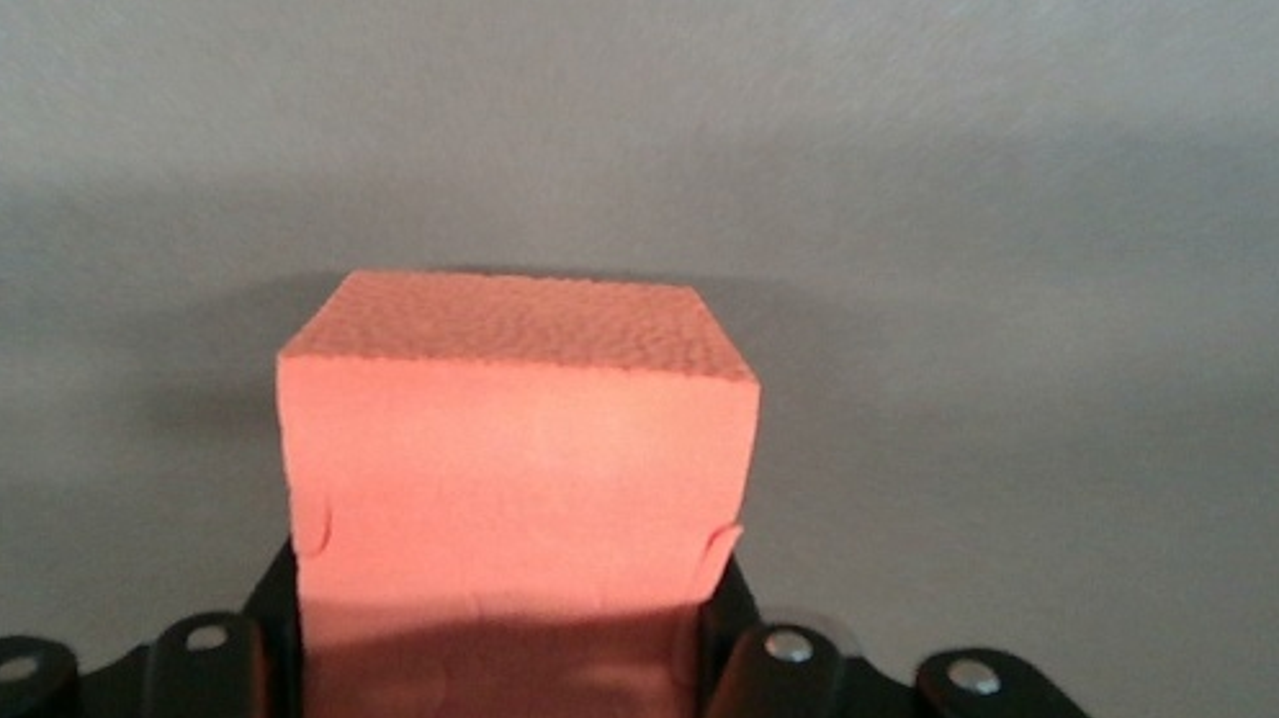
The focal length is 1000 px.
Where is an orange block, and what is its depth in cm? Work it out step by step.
Location: (521, 449)
Edges: (297, 546), (732, 546)
Size in pixels = 732 - 297 = 435 px
Physical size: about 5.2 cm
Depth = focal length * physical size / size in pixels = 1000 * 5.2 / 435 = 12.0 cm
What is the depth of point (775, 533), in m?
0.203
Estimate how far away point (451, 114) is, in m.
0.193
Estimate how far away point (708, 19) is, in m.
0.193
